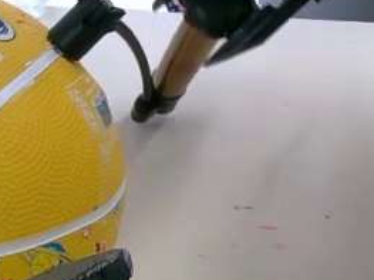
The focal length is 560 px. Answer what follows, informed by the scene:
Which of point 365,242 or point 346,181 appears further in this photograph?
point 346,181

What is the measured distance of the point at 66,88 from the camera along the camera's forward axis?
0.237 meters

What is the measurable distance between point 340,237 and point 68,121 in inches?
7.48

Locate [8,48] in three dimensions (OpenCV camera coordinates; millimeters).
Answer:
(-66, -34, 227)

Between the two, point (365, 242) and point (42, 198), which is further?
point (365, 242)

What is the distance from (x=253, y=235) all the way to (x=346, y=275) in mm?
66

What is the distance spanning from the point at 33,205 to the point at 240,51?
18.0 cm

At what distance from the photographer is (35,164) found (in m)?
0.217

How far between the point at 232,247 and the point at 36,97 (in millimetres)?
165

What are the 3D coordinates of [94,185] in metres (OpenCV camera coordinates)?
(-0.037, 0.019, 0.237)

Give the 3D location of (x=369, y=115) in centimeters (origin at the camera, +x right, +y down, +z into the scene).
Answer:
(16.0, -2.2, 48.0)

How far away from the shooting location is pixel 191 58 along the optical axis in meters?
0.411

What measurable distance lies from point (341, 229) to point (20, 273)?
0.683 ft

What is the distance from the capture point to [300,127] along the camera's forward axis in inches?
18.54

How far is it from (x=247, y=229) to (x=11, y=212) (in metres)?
0.179

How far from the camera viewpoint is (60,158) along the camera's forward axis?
8.82 inches

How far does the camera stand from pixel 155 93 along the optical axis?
45.3 cm

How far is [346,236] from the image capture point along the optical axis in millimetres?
339

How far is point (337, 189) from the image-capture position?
1.267 feet

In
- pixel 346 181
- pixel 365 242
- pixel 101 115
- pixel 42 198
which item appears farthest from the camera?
pixel 346 181

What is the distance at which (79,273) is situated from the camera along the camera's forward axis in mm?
83

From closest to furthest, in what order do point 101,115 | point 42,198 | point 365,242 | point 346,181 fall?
point 42,198
point 101,115
point 365,242
point 346,181
